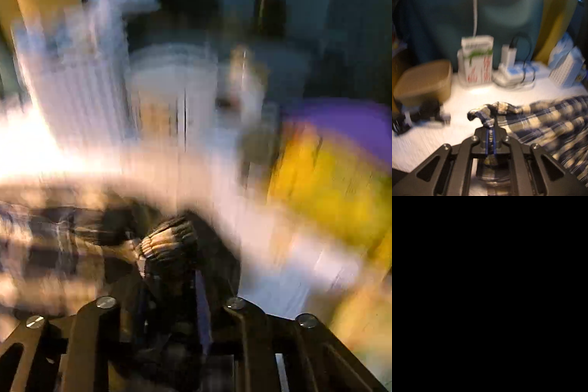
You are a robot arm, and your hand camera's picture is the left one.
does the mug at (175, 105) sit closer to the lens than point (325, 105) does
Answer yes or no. yes
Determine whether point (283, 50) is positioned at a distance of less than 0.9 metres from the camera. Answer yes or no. yes
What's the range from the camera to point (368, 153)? approx. 22.2 centimetres
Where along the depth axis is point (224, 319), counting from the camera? approx. 7.3 centimetres
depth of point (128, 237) approx. 17.7 centimetres
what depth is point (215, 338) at approx. 6.5 centimetres
